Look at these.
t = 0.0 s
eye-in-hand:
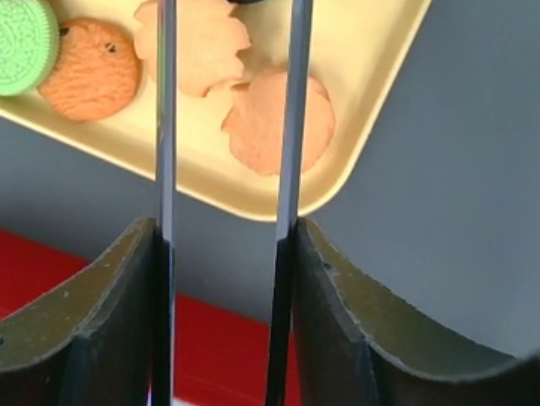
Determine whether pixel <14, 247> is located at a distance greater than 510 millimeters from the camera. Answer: no
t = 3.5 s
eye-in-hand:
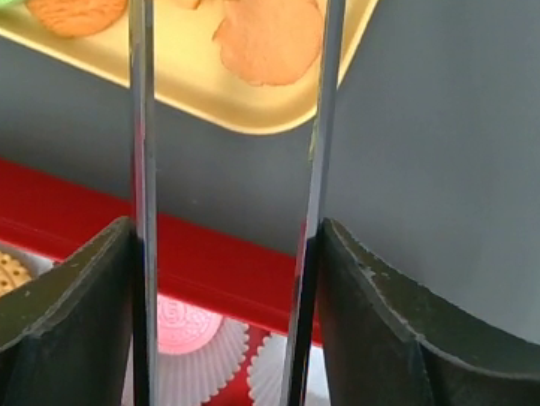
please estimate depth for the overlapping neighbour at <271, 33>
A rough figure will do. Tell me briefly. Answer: Roughly 219 millimeters.
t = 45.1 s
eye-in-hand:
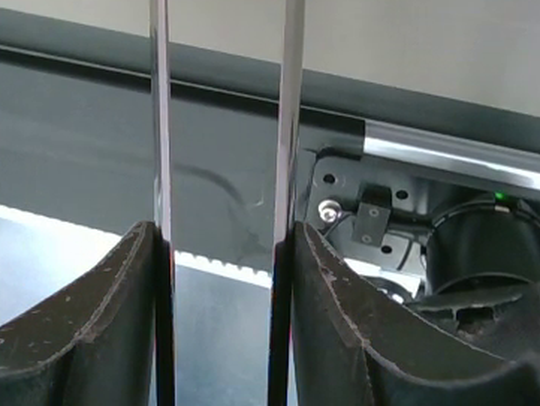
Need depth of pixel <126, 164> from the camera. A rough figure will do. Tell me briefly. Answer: Estimated at 367 millimeters.
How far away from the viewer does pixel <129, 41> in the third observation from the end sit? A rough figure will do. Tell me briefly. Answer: Somewhere near 226 millimeters.
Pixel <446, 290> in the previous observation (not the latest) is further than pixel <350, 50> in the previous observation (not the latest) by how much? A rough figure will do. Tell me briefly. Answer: About 46 millimeters.
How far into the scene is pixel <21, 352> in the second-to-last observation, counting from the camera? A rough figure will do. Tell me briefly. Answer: Roughly 69 millimeters from the viewpoint.
